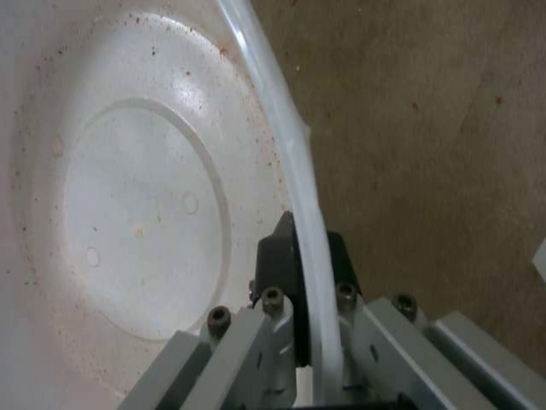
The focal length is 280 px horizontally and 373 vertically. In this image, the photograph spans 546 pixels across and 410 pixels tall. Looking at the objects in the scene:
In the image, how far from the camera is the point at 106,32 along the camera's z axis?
172 millimetres

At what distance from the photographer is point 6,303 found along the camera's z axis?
0.19 meters

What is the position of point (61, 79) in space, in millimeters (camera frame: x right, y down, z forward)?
(-141, -62, 183)

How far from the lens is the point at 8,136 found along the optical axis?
0.18 m

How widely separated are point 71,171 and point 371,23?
0.63 meters

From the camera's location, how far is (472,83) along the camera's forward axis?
583 millimetres

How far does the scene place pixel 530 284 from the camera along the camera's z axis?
24.52 inches

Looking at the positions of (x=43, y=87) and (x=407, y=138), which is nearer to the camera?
(x=43, y=87)

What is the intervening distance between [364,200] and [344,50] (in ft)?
0.91

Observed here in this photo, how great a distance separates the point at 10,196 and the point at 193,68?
151 millimetres

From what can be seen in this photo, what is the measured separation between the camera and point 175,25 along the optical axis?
0.16m

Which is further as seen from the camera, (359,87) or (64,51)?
(359,87)

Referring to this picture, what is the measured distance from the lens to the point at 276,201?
0.17m

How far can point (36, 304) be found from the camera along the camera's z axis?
0.669 feet

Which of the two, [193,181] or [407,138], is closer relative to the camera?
[193,181]

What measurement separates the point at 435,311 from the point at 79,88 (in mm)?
795

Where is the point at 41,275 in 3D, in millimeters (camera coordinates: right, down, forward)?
(-174, 40, 205)

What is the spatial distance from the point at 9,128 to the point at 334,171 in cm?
63.4

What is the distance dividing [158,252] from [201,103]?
3.31 inches

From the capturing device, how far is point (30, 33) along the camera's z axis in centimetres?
16.9

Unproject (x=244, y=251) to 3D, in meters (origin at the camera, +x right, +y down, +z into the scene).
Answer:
(-0.019, 0.023, 0.183)
